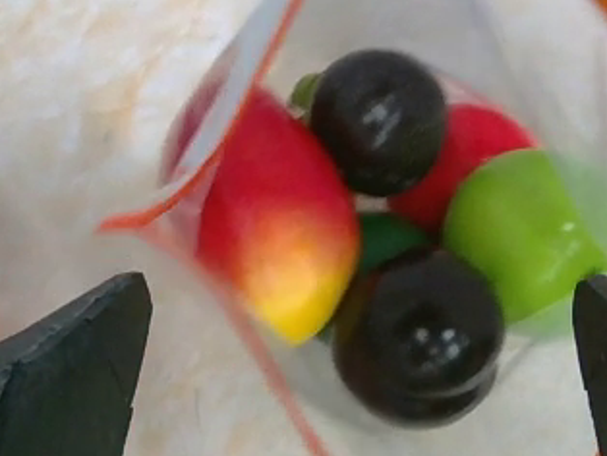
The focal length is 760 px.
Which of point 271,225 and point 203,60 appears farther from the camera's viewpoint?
point 203,60

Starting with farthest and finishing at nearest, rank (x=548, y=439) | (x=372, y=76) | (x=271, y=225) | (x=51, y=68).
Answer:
(x=51, y=68) > (x=548, y=439) > (x=372, y=76) > (x=271, y=225)

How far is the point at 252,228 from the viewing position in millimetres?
264

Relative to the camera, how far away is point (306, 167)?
10.83 inches

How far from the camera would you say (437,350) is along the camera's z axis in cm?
25.3

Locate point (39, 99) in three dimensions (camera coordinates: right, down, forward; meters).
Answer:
(-0.148, -0.073, 0.434)

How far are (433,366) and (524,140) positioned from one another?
0.153 meters

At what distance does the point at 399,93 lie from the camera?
0.961 feet

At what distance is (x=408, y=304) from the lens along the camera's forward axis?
0.261 metres

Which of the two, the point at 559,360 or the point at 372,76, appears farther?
the point at 559,360

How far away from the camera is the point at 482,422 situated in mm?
380

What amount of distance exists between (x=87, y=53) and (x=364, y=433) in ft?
0.869

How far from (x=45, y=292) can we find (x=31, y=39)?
153 mm

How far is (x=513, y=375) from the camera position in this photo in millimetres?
388

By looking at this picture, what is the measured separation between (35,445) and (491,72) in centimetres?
38.6

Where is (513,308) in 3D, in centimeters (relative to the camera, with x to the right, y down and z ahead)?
(8.3, 3.2, 29.4)

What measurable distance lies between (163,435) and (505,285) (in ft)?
0.612

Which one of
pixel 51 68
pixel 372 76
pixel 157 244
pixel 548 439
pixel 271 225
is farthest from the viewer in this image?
pixel 51 68

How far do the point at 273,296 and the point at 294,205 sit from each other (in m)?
0.032

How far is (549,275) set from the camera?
11.20 inches

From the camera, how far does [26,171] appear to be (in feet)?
1.377

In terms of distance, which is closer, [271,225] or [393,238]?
[271,225]

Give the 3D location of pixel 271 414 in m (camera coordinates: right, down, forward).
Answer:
(-0.015, 0.092, 0.381)
